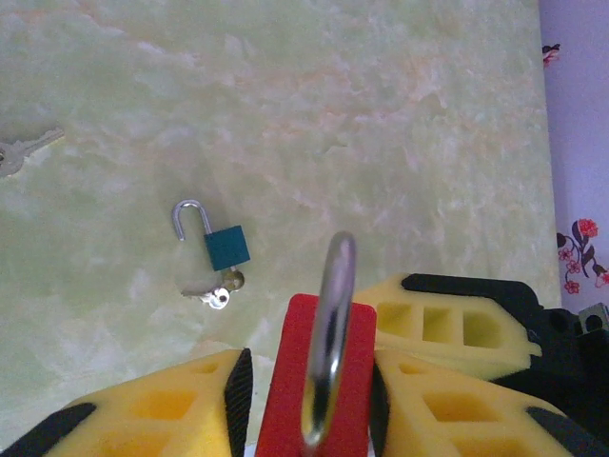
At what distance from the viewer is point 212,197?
24.7 centimetres

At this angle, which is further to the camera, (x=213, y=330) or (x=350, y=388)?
(x=213, y=330)

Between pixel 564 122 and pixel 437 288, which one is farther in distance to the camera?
pixel 564 122

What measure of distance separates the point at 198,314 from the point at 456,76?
38.4cm

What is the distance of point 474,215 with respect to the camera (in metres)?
0.426

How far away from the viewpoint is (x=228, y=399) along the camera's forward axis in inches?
2.98

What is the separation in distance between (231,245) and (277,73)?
0.138m

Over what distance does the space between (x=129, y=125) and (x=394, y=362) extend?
207mm

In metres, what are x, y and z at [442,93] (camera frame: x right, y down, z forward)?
(0.150, -0.147, 0.407)

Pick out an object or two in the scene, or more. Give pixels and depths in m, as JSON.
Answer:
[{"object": "counter", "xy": [381, 114], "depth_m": 0.348}]

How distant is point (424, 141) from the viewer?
0.383 metres

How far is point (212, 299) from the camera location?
0.791ft

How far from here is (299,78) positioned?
296 millimetres

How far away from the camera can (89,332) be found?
0.659 feet

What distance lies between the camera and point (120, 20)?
0.728 feet

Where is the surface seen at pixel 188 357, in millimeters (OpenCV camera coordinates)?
(-72, 80, 230)

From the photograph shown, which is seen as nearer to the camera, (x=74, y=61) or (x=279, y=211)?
(x=74, y=61)

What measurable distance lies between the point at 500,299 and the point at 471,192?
353 mm
